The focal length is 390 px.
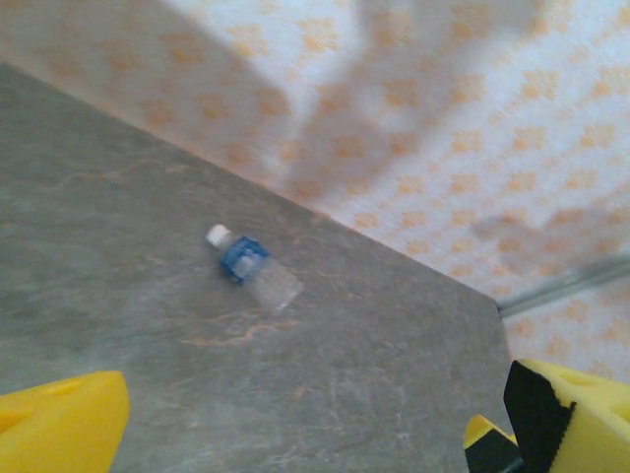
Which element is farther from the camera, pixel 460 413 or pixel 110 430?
pixel 460 413

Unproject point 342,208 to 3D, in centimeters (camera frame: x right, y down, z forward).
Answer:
(6.2, -5.7, 76.0)

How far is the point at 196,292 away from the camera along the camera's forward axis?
21.60 inches

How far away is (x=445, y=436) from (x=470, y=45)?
24.62 inches

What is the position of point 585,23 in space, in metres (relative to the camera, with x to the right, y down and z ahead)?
(0.330, -0.257, 0.461)

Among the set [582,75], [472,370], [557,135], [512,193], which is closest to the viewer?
[582,75]

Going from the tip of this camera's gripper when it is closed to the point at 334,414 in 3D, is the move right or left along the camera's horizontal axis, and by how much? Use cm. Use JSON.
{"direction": "right", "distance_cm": 3.5}

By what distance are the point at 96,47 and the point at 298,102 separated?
0.29 m

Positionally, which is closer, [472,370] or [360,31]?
[360,31]

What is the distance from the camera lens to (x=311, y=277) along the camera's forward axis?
2.232 feet

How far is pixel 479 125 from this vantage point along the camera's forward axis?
587 mm

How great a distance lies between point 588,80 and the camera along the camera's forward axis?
0.52 m

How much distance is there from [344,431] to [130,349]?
12.86 inches

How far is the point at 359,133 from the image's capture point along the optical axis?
0.62 meters

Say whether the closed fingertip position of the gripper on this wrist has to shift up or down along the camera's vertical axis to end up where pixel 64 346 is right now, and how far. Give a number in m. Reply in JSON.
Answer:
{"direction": "down", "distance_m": 0.087}

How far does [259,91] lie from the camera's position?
22.54 inches

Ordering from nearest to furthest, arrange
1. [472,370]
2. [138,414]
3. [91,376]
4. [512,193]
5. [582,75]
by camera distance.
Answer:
[91,376], [138,414], [582,75], [512,193], [472,370]

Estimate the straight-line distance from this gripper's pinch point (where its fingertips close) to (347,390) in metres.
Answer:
0.56

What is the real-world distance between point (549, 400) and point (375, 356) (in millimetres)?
629

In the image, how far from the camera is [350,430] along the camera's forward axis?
0.58m

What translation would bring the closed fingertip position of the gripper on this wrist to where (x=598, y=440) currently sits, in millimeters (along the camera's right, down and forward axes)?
(46, -2, -31)

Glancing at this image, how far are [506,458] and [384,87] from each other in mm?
466

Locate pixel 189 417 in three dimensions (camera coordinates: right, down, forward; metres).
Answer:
(-0.146, 0.218, 0.467)

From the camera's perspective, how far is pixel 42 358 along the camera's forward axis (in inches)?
16.33

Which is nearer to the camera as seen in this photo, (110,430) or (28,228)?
(110,430)

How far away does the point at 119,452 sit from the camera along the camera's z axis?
0.41 meters

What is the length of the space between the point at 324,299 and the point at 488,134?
14.77 inches
